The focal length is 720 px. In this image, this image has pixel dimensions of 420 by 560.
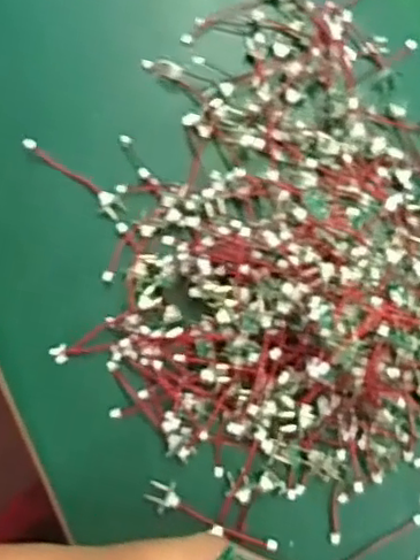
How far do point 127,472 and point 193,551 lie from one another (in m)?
0.07

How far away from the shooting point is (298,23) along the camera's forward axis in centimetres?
41.5

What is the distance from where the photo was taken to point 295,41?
1.359 ft

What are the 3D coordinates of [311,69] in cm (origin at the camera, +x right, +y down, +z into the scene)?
(5.6, -11.6, 40.4)

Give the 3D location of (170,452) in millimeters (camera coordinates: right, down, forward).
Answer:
(-20, 88, 364)

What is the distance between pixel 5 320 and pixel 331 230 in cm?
17.6

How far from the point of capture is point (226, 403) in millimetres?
367

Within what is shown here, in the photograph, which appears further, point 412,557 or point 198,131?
point 198,131

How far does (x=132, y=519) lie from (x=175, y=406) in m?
0.06

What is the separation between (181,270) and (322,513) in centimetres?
14.3

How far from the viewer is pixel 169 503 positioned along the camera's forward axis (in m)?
0.36

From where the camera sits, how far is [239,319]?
0.35 metres

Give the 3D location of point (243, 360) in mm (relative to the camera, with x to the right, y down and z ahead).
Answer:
(16, 39, 351)

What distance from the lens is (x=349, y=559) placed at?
0.36 metres

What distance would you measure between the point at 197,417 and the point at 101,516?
0.07 m

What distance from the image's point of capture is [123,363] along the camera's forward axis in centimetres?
37.4

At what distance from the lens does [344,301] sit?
346 mm

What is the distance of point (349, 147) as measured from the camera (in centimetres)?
39.6

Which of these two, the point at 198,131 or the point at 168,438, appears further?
the point at 198,131

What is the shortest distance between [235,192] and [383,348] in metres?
0.12

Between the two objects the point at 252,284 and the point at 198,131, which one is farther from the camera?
the point at 198,131
